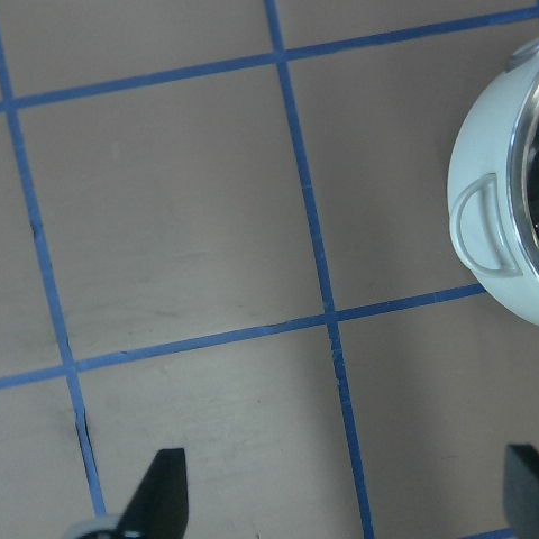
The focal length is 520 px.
Input: Which way should I jog the tool to line it up with the pot at (x=518, y=128), left or right?
Output: right
Input: Robot, how far up or down in your own frame do you need to shift to line up with the pot at (x=518, y=128), in inches?
Output: 5.2 inches up
Input: Is the pot at (x=518, y=128) beyond where the jaws end up after a 4 inches advance along their pointing direction? Answer yes or no.
Output: yes
